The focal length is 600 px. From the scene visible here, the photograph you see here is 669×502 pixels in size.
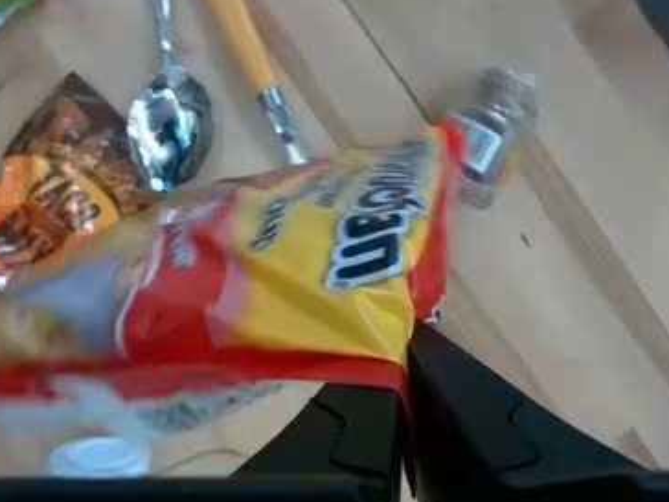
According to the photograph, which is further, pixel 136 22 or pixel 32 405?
pixel 136 22

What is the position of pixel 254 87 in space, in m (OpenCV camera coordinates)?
(-0.038, -0.079, 0.291)

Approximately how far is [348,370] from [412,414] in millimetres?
15

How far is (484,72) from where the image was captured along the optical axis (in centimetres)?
29.8

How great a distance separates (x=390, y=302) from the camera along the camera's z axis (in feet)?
0.30

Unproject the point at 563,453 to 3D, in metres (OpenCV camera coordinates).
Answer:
(0.024, 0.021, 0.061)

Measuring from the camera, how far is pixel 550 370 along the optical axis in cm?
30.9

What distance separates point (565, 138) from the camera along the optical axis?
302 millimetres

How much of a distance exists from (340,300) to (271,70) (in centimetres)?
23.0

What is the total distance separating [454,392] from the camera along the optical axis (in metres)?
0.08

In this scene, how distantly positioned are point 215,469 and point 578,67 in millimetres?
276

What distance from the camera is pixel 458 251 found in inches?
11.98

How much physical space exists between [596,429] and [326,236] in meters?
0.27

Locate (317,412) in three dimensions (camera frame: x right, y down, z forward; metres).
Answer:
(-0.002, 0.019, 0.072)

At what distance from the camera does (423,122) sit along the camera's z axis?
11.81 inches

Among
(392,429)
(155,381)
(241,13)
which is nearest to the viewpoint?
(392,429)

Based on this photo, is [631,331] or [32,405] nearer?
[32,405]

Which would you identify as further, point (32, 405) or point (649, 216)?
point (649, 216)

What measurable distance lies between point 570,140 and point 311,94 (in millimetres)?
133

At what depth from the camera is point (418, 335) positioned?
97mm

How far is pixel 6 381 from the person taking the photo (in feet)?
0.34

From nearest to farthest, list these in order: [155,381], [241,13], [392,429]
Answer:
1. [392,429]
2. [155,381]
3. [241,13]

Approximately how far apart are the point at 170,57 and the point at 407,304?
24.3 cm
